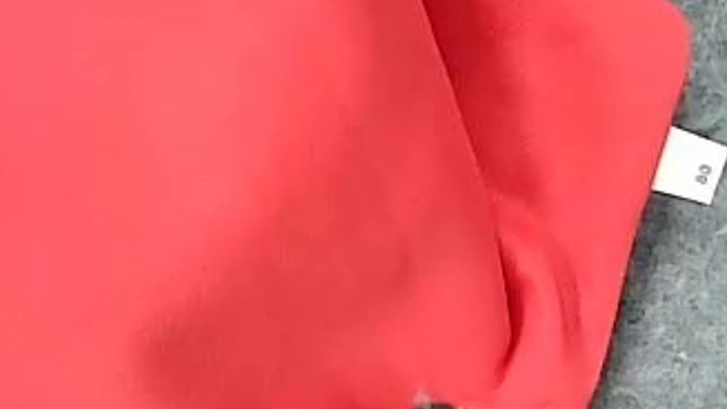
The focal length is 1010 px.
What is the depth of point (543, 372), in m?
0.236
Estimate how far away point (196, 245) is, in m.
0.179
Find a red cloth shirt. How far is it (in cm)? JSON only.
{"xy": [236, 125], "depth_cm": 17.7}
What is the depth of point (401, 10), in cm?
19.0
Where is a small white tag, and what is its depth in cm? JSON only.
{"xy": [690, 165], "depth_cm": 23.5}
